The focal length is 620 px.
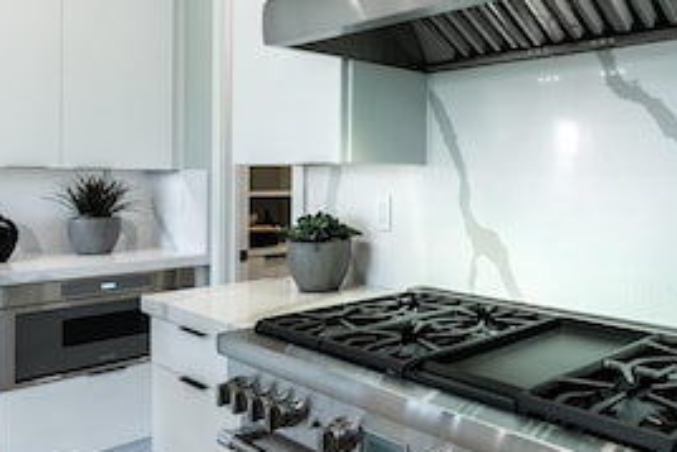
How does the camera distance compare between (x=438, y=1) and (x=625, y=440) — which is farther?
(x=438, y=1)

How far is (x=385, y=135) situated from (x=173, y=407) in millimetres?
1013

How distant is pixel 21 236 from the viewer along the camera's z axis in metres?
3.56

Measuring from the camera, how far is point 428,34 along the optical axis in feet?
5.69

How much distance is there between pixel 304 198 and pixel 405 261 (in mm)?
579

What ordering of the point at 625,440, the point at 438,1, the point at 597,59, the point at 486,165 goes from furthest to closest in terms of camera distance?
the point at 486,165 > the point at 597,59 > the point at 438,1 > the point at 625,440

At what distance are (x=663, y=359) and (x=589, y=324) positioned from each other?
11.2 inches

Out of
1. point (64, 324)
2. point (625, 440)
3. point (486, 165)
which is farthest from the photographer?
point (64, 324)

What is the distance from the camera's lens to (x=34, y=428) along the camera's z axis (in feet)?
10.0

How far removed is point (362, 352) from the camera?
1325 millimetres

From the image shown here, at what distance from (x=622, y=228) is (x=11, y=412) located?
2.60 meters

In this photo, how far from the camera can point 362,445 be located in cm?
127

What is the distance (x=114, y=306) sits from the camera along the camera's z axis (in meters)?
3.20

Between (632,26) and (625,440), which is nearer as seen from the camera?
(625,440)

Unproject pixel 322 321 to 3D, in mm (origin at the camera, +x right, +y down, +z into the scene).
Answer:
(-12, 230, 1625)

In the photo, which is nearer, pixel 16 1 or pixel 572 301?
pixel 572 301

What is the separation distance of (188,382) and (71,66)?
2003 millimetres

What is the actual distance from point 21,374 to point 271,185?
6.01 ft

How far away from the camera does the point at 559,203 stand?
1.57 metres

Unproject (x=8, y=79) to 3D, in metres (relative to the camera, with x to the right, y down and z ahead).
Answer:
(-1.38, -0.68, 3.20)

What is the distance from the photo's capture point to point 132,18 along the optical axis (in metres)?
3.46

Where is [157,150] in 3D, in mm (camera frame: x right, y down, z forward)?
(-861, -417, 3575)

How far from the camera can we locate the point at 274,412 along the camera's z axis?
57.0 inches
